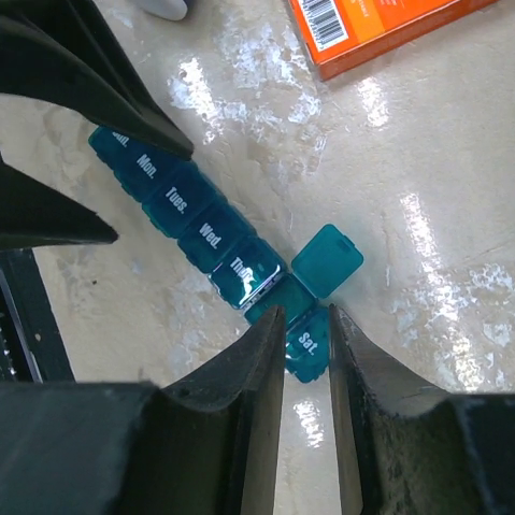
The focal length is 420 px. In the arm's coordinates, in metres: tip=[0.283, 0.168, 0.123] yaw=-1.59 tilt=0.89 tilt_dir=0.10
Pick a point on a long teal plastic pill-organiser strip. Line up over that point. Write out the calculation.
Long teal plastic pill-organiser strip: pixel (180, 200)
Going straight down, the gripper lands at: (329, 296)
Offset right in the image ≈ -0.089 m
Offset up in the image ≈ 0.055 m
Image right, in the arm's axes = (cos(yaw), sin(yaw)) = (cos(-1.59), sin(-1.59)) = (-0.019, -1.000)
Image up, in the arm's axes = (-sin(yaw), cos(yaw)) = (1.000, -0.019)
Move = offset right × image right + offset up × image up = -0.089 × (-0.019, -1.000) + 0.055 × (1.000, -0.019) = (0.057, 0.088) m
New position = tip + move = (0.283, 0.168) + (0.057, 0.088) = (0.340, 0.256) m
Length of the move = √(0.057² + 0.088²) = 0.105 m
Lined up to begin with (within 0.02 m)? 0.105 ≥ 0.02, so no
